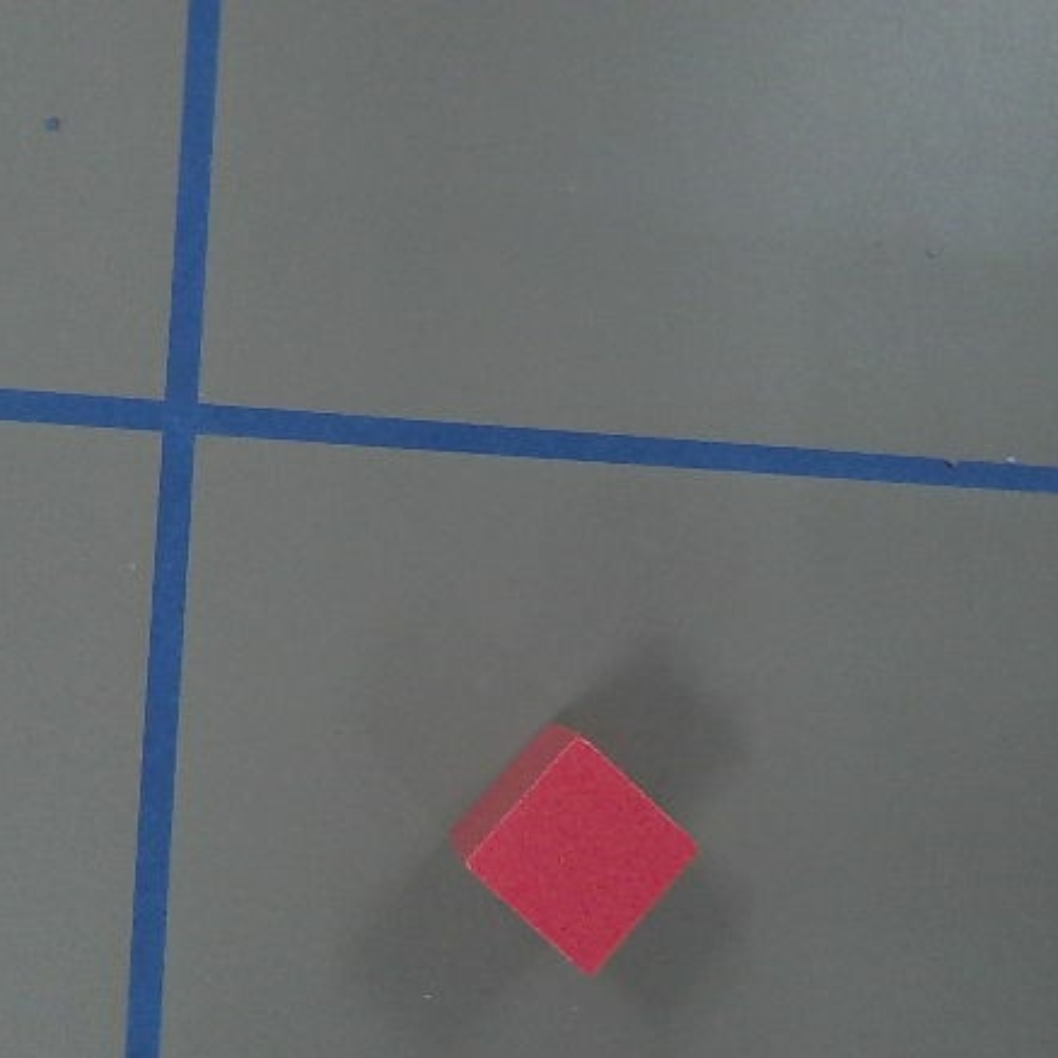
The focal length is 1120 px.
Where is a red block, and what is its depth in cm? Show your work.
Location: (566, 839)
Edges: (516, 909), (631, 782)
Size in the image = sqrt((631 - 516)^2 + (909 - 782)^2) = 171 px
Physical size: about 4.9 cm
Depth = focal length * physical size / size in the image = 1120 * 4.9 / 171 = 32.1 cm
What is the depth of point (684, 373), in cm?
38.8
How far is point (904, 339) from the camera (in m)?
0.41
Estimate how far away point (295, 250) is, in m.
0.36
